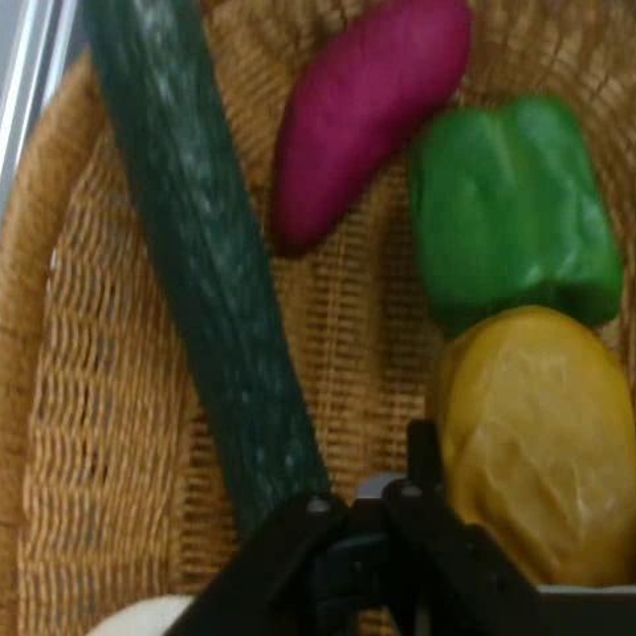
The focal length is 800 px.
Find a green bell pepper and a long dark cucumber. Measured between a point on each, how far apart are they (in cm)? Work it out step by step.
Green bell pepper: at (510, 213), depth ≈ 24.8 cm
Long dark cucumber: at (199, 264), depth ≈ 24.4 cm
Difference in the image plane ≈ 9.7 cm
Depth difference = 24.8 - 24.4 = 0.4 cm
Distance = √(difference in the image plane² + depth difference²) = √(9.7² + 0.4²) = 9.7 cm
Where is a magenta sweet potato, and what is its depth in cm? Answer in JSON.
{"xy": [365, 114], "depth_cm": 29.1}
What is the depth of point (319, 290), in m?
0.331
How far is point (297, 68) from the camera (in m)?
0.323
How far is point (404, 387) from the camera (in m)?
0.318
